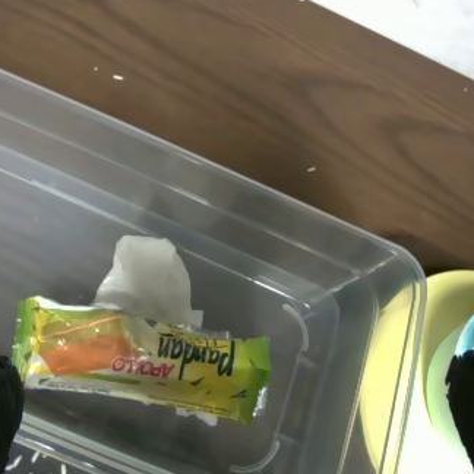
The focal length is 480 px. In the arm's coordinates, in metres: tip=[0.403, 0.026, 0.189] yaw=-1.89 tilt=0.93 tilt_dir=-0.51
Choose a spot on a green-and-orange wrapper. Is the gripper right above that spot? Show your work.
Green-and-orange wrapper: at (89, 348)
Spot straight below the gripper: (145, 416)
Error right in the picture ≈ -0.033 m
Error up in the picture ≈ 0.030 m
Picture right, in the arm's axes = (cos(yaw), sin(yaw)) = (cos(-1.89), sin(-1.89)) = (-0.314, -0.949)
Picture up, in the arm's axes = (-sin(yaw), cos(yaw)) = (0.949, -0.314)
Move = error right × picture right + error up × picture up = -0.033 × (-0.314, -0.949) + 0.030 × (0.949, -0.314) = (0.039, 0.022) m
Goal = tip + move = (0.403, 0.026) + (0.039, 0.022) = (0.442, 0.048) m
Distance to move = √(0.039² + 0.022²) = 0.045 m
Lined up (within 0.02 m)? 0.045 ≥ 0.02, so no
